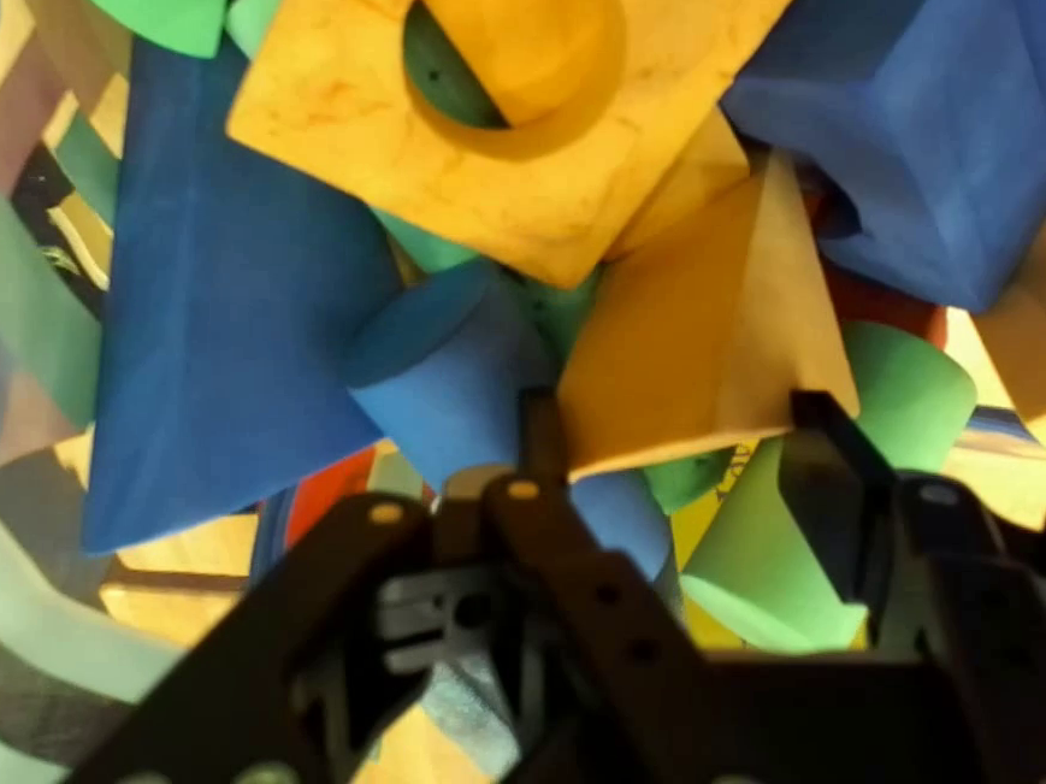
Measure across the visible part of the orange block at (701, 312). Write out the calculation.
Real span ~ 5.3 cm
Endpoints: (572, 348), (824, 279)
Span in pixels = sqrt((824 - 572)**2 + (348 - 279)**2) = 261 px
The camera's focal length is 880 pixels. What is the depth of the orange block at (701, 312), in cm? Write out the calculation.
Distance from the camera = focal length * real span / span in pixels = 880 * 5.3 / 261 = 17.9 cm
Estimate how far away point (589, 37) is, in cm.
16.5
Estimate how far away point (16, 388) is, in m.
0.154
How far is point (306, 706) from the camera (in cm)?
8.8
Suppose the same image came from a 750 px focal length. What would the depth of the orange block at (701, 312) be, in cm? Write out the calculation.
Distance from the camera = focal length * real span / span in pixels = 750 * 5.3 / 261 = 15.2 cm
